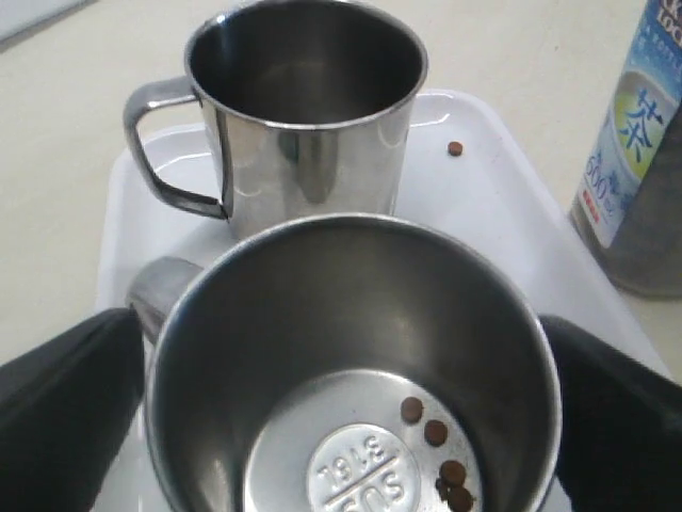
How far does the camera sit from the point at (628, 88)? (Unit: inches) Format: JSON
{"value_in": 7.2}
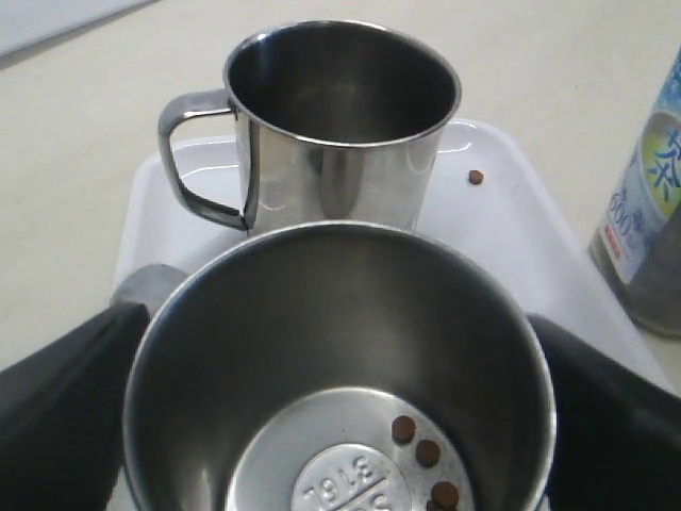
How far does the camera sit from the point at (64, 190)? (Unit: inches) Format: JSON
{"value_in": 10.6}
